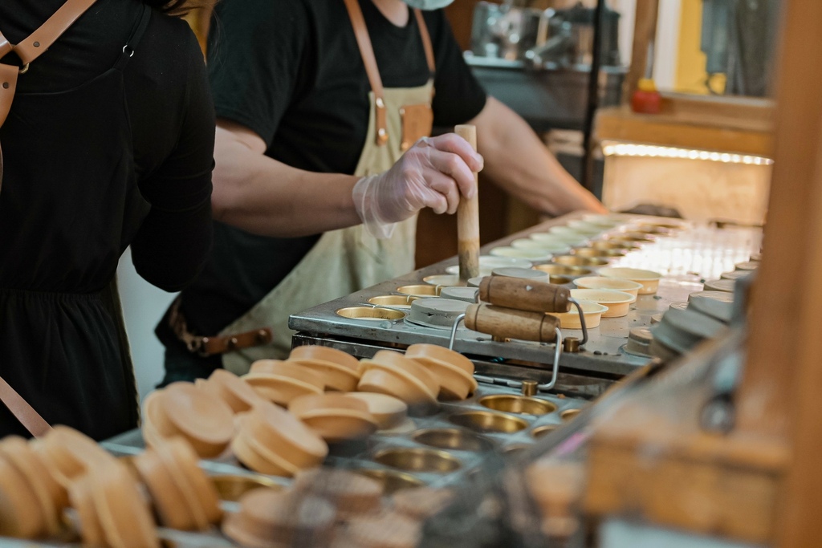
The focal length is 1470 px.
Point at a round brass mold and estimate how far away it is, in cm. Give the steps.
Position in the image: (418, 460)
Opposite edges: (374, 456), (461, 464)
Size in the image = sqrt((461 - 374)^2 + (464 - 456)^2) = 87 px
Real size: about 8.1 cm
Depth = focal length * real size / size in the image = 1470 * 8.1 / 87 = 136.9 cm
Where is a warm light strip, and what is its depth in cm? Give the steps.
Position in the image: (681, 155)
Opposite edges: (603, 148), (772, 161)
Size in the image = sqrt((772 - 603)^2 + (161 - 148)^2) = 169 px
Real size: about 35.8 cm
Depth = focal length * real size / size in the image = 1470 * 35.8 / 169 = 311.4 cm
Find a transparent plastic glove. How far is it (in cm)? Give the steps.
Position in the image: (418, 184)
Opposite edges: (360, 215), (476, 152)
Size in the image = sqrt((476 - 360)^2 + (215 - 152)^2) = 132 px
Real size: about 17.1 cm
Depth = focal length * real size / size in the image = 1470 * 17.1 / 132 = 190.4 cm
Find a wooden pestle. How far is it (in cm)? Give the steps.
Position in the image: (469, 220)
Opposite edges: (467, 125), (467, 279)
Size in the image = 279 - 125 = 154 px
Real size: about 20.3 cm
Depth = focal length * real size / size in the image = 1470 * 20.3 / 154 = 193.8 cm
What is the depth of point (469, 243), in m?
1.926
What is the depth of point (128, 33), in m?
1.616
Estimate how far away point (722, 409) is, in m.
1.170
